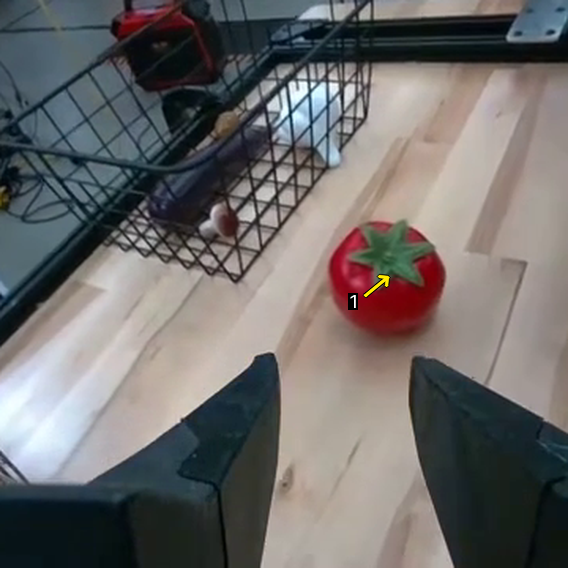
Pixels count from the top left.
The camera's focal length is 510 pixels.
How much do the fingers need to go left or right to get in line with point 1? right: 3.8 centimeters
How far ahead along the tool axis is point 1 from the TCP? 17.6 centimeters
